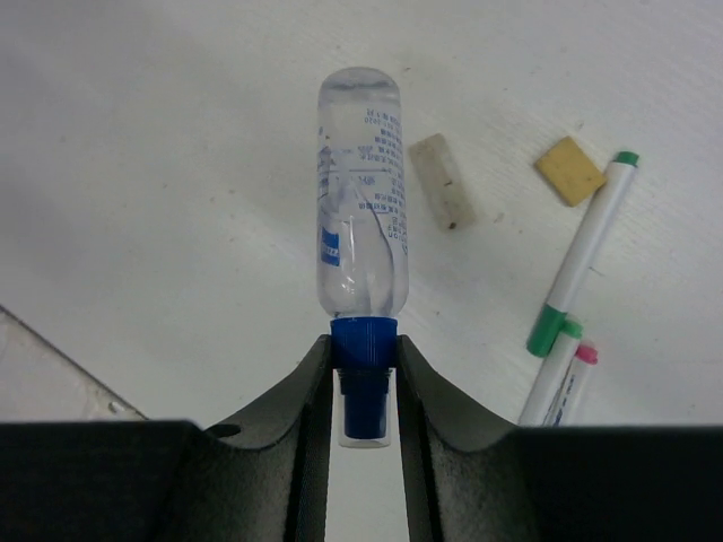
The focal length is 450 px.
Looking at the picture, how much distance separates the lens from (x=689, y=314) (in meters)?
0.25

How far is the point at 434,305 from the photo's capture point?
276 millimetres

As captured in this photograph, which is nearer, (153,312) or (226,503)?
(226,503)

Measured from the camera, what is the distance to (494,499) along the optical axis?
0.152 ft

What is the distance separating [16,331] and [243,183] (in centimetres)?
22.7

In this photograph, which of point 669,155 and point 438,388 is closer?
point 438,388

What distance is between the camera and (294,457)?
0.231 ft

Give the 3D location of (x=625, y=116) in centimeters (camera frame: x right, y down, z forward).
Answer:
(13.6, -8.6, 23.5)

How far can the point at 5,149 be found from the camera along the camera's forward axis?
32.2 cm

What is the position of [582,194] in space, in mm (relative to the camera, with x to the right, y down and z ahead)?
(113, -44, 235)

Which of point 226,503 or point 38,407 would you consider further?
point 38,407

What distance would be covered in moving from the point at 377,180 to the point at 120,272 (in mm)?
252

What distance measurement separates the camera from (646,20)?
22.5 centimetres

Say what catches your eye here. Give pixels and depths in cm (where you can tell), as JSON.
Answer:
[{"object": "green-capped marker", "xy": [585, 254], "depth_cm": 24.9}, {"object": "pink-capped marker", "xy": [565, 384], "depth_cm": 26.1}, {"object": "clear glue bottle", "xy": [360, 203]}, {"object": "beige eraser", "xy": [442, 181], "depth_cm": 25.1}]

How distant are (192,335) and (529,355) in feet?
0.75

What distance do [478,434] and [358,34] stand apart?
251mm

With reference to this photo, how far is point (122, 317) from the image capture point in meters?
0.33

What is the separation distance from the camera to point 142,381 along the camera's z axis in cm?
33.2
